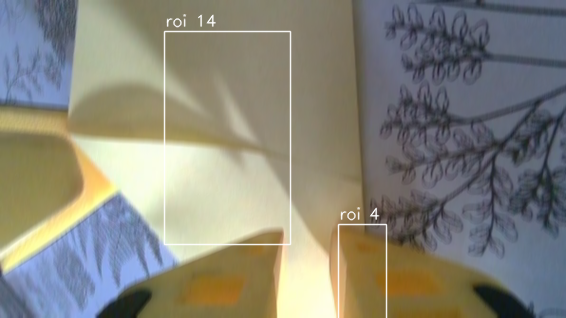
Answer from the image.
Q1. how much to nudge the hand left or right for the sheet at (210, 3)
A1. left: 26 mm

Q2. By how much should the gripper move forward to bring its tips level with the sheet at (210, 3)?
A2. around 30 mm

